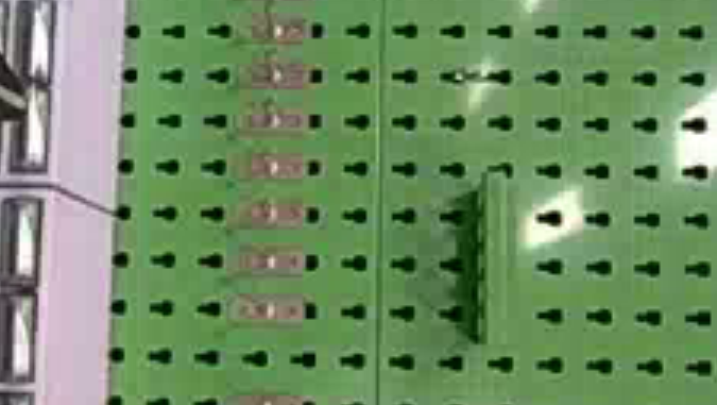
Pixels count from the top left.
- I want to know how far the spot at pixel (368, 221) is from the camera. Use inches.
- 28.1 in
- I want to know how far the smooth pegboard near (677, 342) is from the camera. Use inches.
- 27.3 in
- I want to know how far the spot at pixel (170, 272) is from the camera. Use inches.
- 27.6 in
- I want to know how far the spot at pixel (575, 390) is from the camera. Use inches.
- 27.0 in
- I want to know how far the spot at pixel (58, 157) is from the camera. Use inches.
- 22.8 in
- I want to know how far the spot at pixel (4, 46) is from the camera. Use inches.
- 23.1 in
